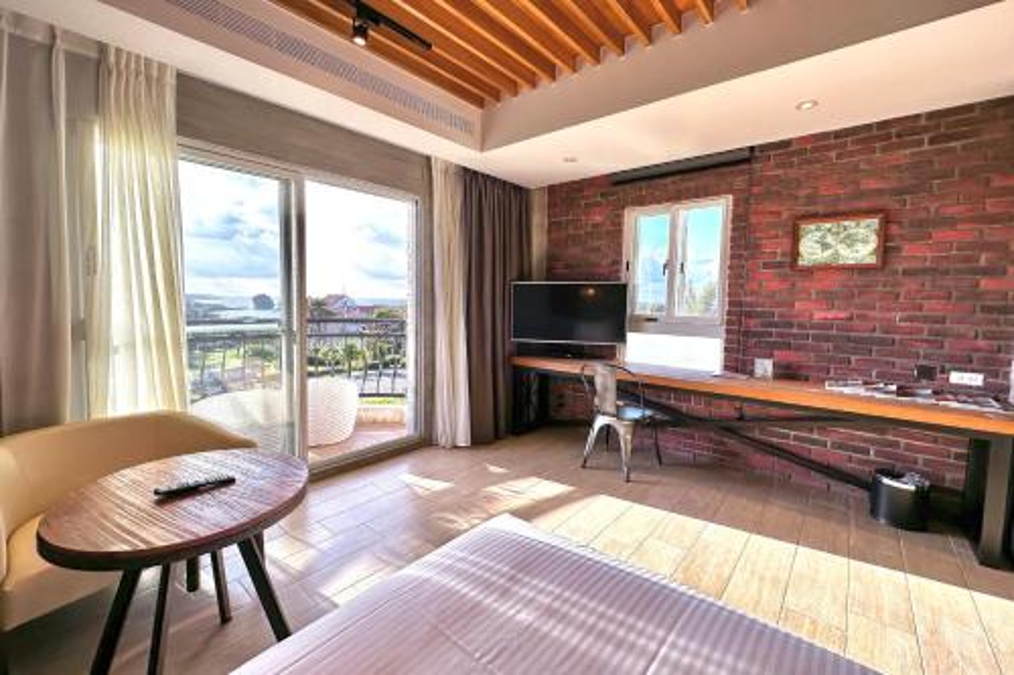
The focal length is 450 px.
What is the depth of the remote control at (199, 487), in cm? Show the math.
Edge pixels: (154, 495), (235, 478)
True span parallel to the image plane ≈ 26.0 cm
Apparent span = √((235 − 154)² + (495 − 478)²) = 83 px
Depth = focal length × true span ÷ apparent span = 450 × 26.0 ÷ 83 = 141.0 cm
